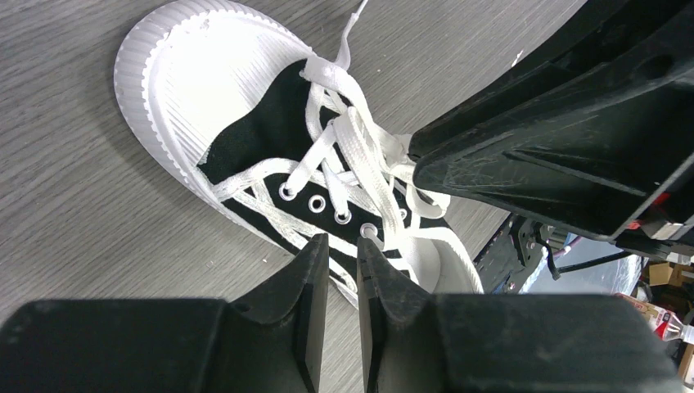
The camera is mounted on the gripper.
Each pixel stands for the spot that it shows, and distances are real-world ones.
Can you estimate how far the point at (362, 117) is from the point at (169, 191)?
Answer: 104 millimeters.
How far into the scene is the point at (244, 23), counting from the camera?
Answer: 147 millimeters.
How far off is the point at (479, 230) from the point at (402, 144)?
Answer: 242 millimeters.
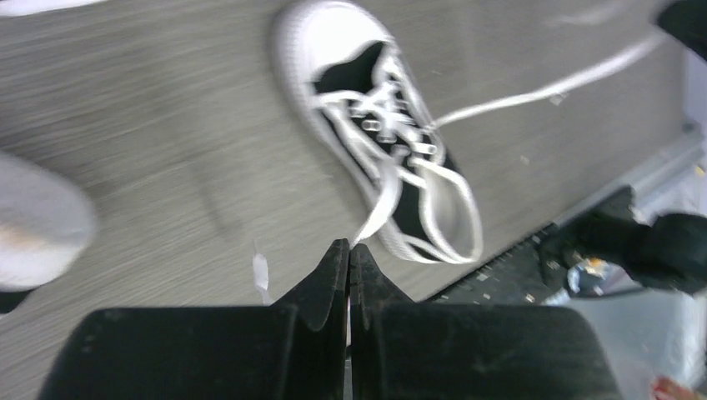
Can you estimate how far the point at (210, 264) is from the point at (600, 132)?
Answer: 512 millimeters.
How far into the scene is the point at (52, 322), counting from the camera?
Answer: 254 millimeters.
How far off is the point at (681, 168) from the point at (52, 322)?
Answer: 842 millimeters.
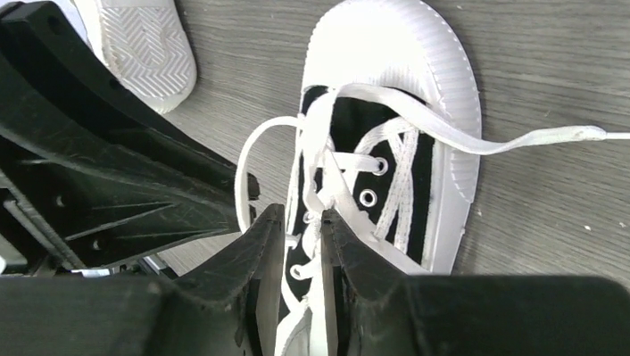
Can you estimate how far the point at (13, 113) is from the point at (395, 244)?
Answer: 153 millimeters.
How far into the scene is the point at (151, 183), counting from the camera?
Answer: 154 millimeters.
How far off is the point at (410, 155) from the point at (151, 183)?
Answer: 110 millimeters.
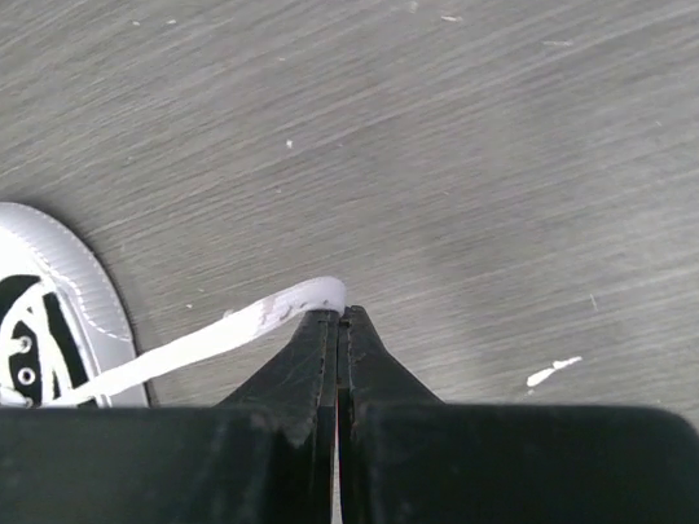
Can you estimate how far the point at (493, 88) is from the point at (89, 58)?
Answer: 216 millimeters.
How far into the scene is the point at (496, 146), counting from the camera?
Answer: 253 millimeters.
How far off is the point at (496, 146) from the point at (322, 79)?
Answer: 89 millimeters.
